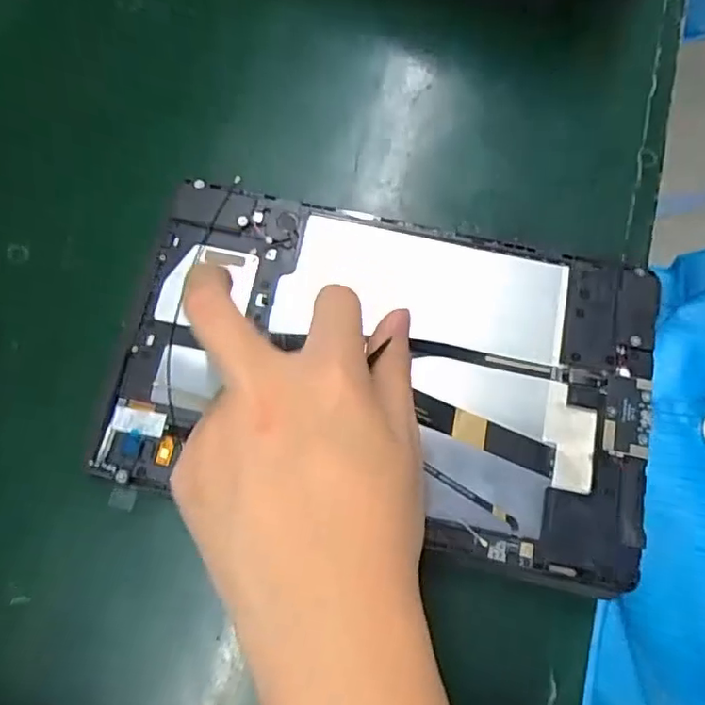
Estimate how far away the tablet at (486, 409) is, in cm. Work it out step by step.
Edge pixels: (134, 322), (647, 444)
Actual size ≈ 24.4 cm
Size in pixels = √((647 − 134)² + (444 − 322)²) = 527 px
Focal length ≈ 590 px
Distance from the camera = focal length × actual size / size in pixels = 590 × 24.4 / 527 = 27.3 cm
